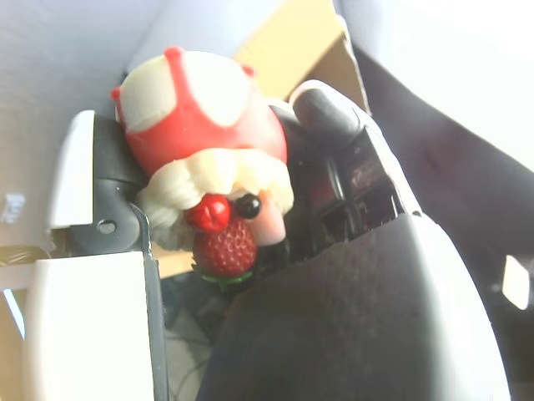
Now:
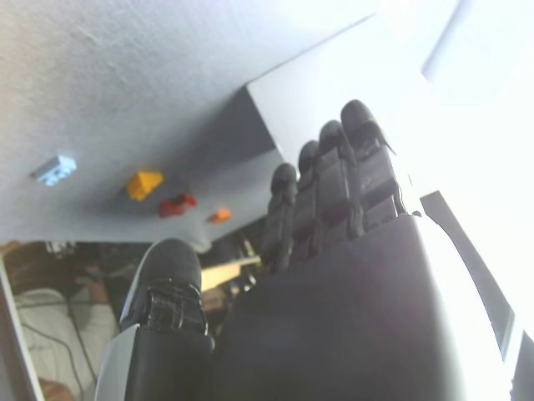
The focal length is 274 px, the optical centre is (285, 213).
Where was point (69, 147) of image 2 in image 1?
[8, 184]
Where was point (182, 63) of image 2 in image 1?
[40, 70]
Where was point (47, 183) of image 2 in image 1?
[8, 221]
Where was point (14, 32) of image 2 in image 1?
out of view
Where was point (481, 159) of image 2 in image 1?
[442, 39]
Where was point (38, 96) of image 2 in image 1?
out of view
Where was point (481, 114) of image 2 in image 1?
out of view
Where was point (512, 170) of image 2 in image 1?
[478, 31]
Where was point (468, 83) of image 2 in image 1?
out of view
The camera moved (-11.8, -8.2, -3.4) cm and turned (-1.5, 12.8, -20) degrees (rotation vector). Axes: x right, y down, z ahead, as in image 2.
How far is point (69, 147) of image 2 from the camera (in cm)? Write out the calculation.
Match in image 1: (8, 184)
Lens distortion: too large to triangulate
Estimated depth ≈ 23.9 cm
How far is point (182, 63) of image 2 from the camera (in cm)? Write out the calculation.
Match in image 1: (40, 70)
Lens distortion: too large to triangulate
Estimated depth ≈ 21.1 cm
